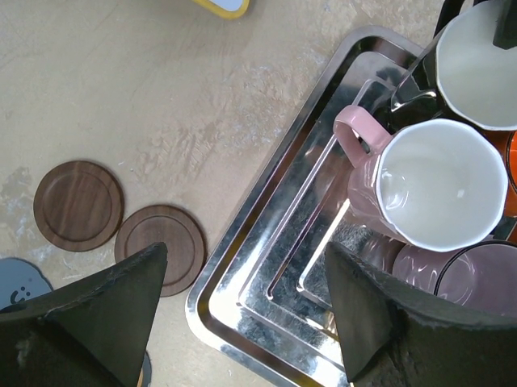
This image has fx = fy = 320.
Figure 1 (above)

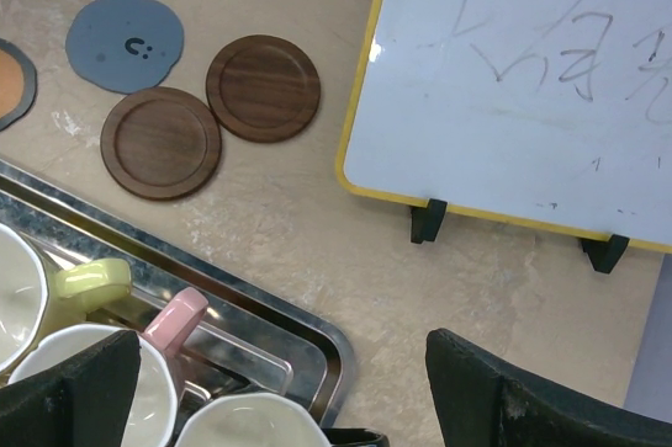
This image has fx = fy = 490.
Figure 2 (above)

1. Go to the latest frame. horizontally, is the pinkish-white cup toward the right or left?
Left.
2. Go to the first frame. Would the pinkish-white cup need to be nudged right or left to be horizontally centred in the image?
Left.
